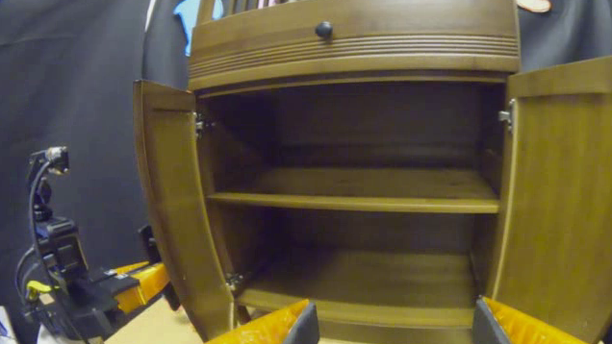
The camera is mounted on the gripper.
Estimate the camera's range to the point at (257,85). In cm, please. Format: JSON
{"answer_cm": 50.0}
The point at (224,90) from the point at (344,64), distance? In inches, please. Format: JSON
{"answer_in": 8.8}
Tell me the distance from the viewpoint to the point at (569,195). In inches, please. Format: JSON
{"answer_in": 8.2}
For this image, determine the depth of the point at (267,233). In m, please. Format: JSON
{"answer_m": 0.883}
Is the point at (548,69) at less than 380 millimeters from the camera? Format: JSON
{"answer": true}
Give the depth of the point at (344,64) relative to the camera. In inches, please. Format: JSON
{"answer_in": 17.1}
